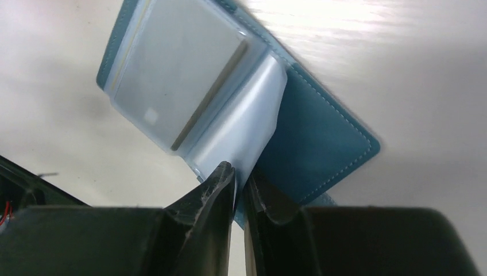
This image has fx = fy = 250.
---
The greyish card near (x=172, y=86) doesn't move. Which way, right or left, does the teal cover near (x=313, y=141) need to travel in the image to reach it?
Left.
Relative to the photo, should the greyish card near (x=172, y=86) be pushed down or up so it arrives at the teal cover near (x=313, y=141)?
Down.
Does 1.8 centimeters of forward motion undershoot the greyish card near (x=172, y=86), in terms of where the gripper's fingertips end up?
Yes.
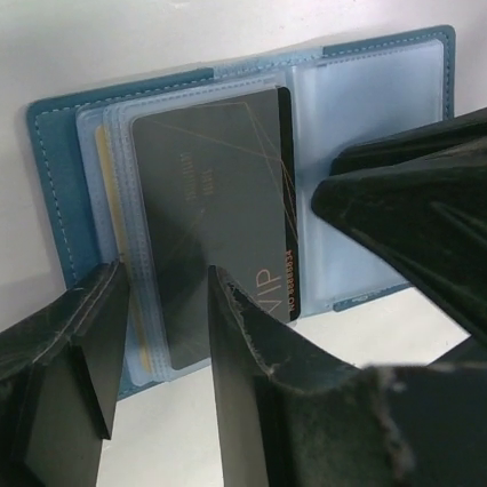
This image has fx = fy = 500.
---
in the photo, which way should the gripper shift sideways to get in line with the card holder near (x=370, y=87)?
Right.
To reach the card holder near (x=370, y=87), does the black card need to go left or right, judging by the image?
Right.
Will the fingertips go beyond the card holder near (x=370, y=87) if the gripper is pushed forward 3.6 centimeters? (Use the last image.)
No.
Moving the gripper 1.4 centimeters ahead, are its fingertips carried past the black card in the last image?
No.
